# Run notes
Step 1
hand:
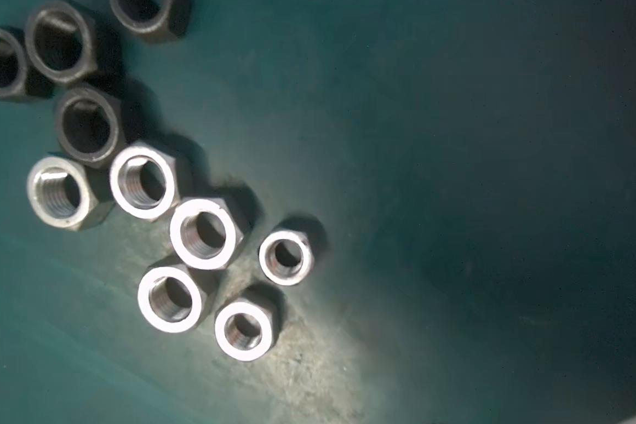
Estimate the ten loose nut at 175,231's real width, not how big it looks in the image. 2.5 centimetres
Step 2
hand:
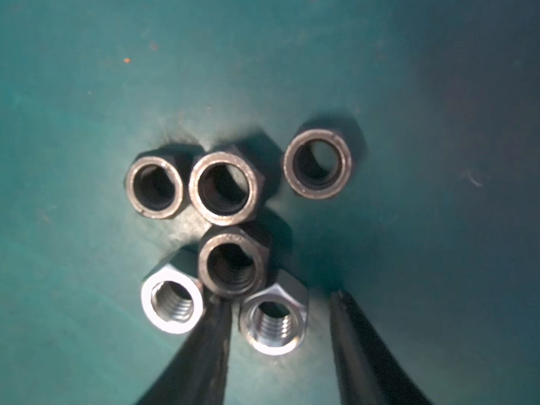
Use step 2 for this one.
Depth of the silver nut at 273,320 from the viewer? 9.6 centimetres
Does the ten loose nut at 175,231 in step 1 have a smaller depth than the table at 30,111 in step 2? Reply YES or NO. NO
